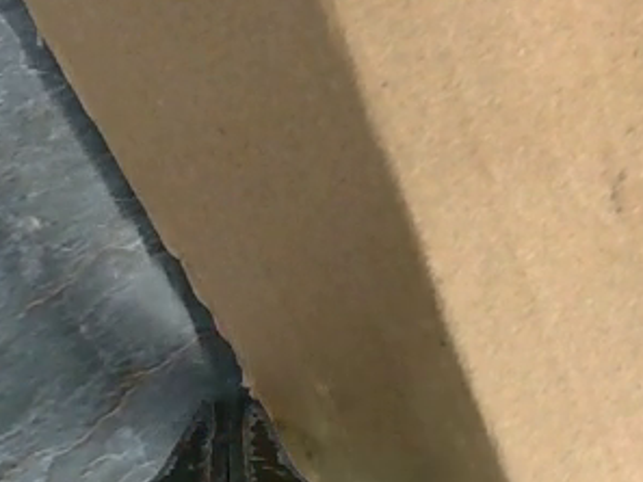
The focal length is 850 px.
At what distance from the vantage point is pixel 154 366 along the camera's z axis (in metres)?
0.142

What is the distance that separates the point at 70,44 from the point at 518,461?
82 millimetres

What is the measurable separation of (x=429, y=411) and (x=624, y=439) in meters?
0.025

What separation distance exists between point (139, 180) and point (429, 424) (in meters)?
0.058

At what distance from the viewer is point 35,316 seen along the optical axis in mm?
132

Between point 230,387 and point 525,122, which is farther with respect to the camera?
point 230,387

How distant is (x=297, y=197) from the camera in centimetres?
10.0

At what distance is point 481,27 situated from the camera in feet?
0.285

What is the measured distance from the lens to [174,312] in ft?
0.464

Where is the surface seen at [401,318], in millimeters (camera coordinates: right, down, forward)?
(9, 9, 98)

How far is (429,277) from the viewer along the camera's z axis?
90 mm

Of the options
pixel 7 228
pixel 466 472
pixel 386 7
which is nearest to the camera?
pixel 386 7

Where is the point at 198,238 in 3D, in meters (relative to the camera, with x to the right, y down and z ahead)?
(-0.019, 0.000, 0.127)

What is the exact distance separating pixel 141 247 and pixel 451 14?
0.070 metres

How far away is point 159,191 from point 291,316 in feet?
0.094

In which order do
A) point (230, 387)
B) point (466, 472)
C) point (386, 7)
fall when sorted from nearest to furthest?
point (386, 7) → point (466, 472) → point (230, 387)

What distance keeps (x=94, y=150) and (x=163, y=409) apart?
0.046 metres

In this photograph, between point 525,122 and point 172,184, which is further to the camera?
point 172,184

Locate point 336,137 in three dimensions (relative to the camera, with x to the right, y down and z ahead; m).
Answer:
(0.001, -0.010, 0.088)

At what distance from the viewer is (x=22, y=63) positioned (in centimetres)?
12.4

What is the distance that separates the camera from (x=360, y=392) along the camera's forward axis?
4.51 inches

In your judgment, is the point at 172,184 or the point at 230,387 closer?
the point at 172,184

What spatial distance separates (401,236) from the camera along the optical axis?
89 millimetres
